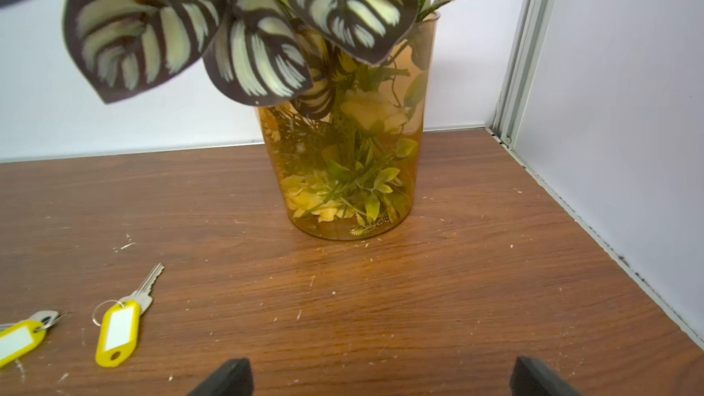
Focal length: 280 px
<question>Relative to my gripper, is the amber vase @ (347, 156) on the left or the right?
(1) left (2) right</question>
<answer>(1)</answer>
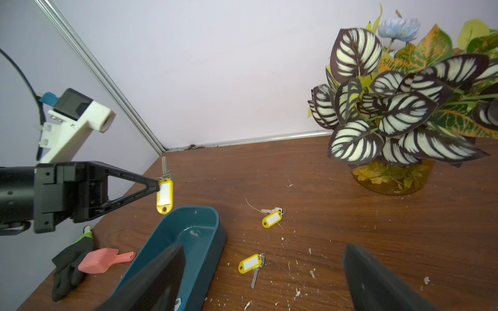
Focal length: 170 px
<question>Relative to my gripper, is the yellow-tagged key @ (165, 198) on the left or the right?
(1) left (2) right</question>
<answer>(1)</answer>
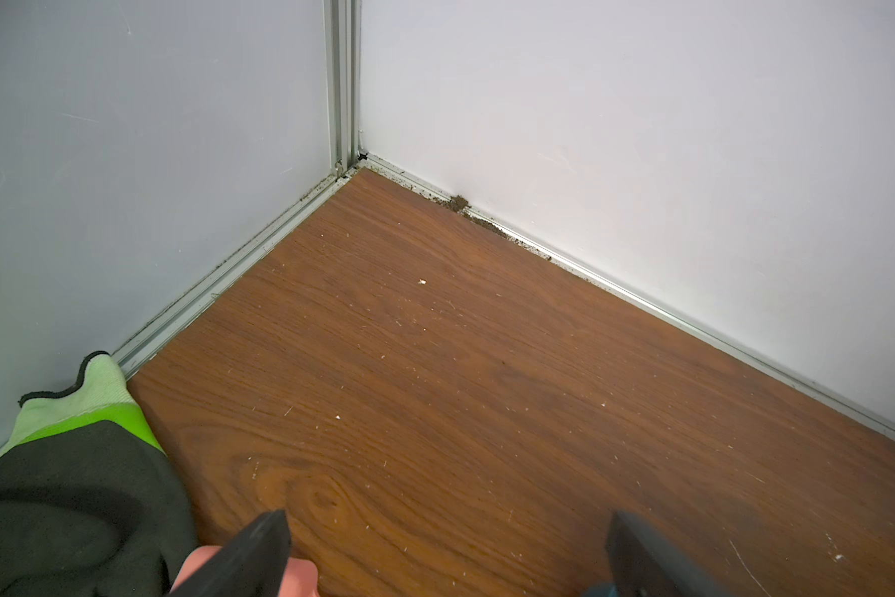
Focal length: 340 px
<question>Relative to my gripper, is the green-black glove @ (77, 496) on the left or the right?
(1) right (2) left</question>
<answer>(2)</answer>
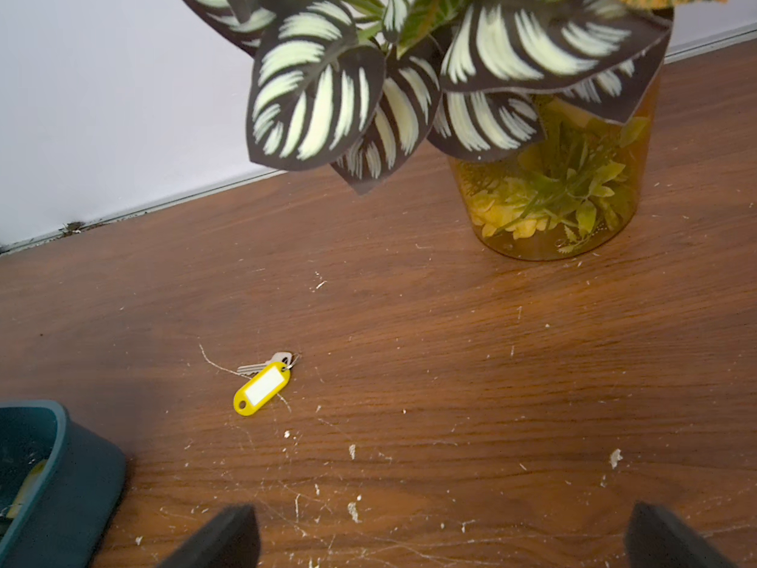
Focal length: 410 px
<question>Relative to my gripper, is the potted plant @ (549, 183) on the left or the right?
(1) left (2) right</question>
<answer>(2)</answer>
